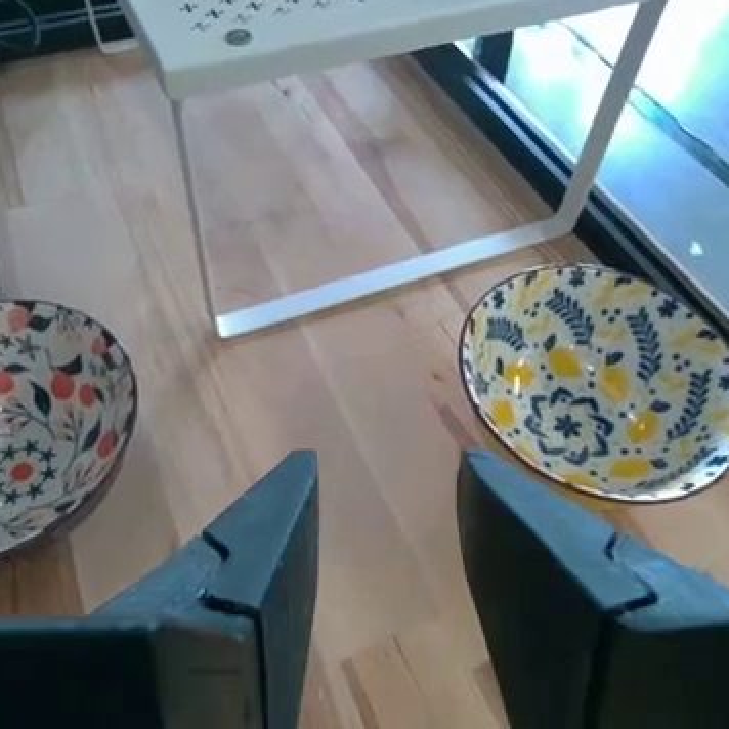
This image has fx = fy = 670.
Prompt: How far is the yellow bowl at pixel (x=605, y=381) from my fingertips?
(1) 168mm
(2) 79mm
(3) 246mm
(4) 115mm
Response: 3

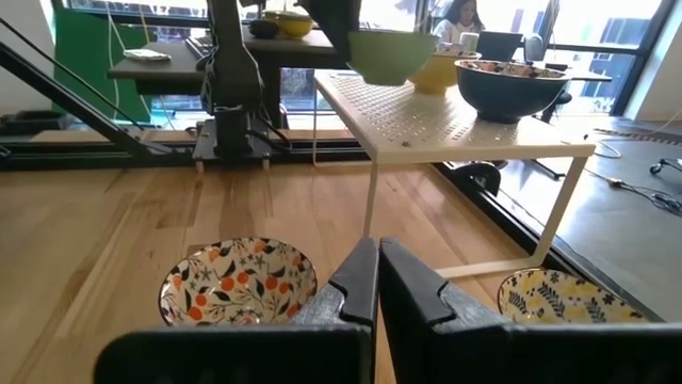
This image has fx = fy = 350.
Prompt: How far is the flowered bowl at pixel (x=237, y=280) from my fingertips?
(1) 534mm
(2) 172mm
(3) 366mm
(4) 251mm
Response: 4

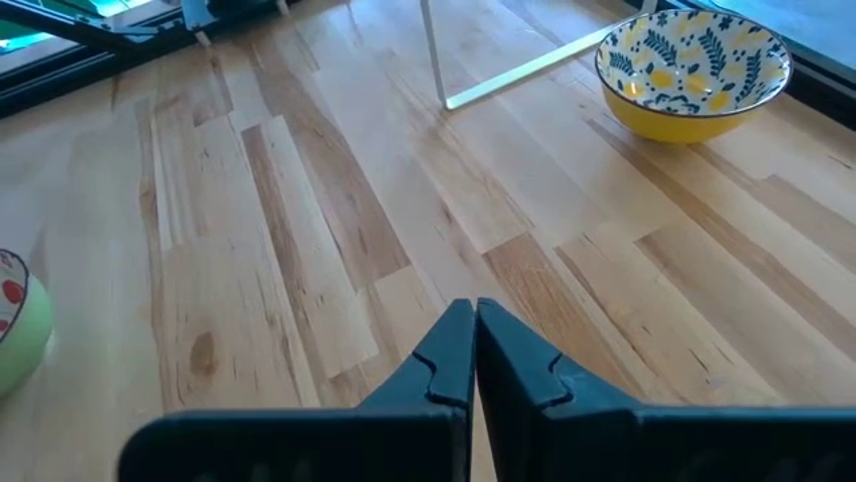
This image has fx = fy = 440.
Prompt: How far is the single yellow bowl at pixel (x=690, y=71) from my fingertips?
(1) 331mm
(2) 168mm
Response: 1

